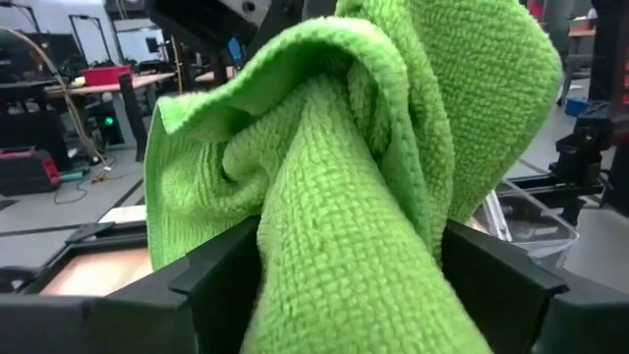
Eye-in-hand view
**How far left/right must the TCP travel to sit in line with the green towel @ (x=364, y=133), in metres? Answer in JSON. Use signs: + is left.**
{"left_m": -0.002}

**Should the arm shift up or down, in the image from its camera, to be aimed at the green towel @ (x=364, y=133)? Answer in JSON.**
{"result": "up"}

